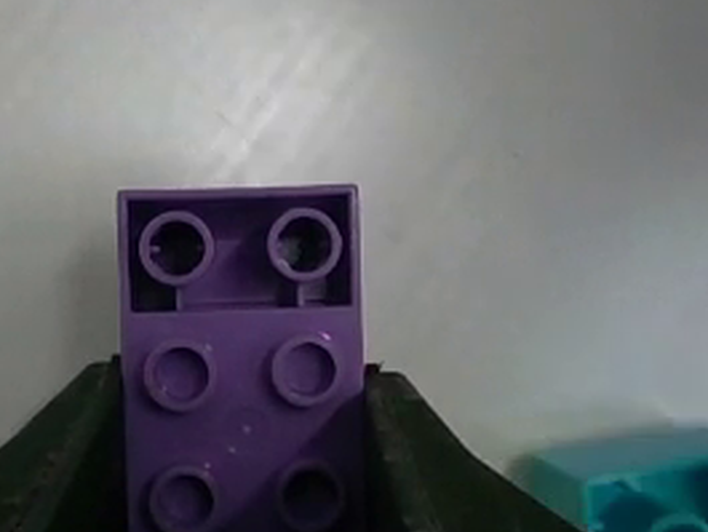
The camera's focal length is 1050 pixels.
Along the camera's depth axis, how much farther is the spot at pixel (602, 191) than the spot at pixel (305, 306)? In centimeters, please. Return JSON. -> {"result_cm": 4.7}
Which is nearest the camera out of the spot at pixel (215, 295) and the spot at pixel (578, 116)? Return JSON. -> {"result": "spot at pixel (215, 295)"}
If you measured straight from the spot at pixel (321, 25) to the spot at pixel (370, 215) with a ruler, what would you get? In centimeters, please. Return JSON. -> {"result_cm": 3.2}
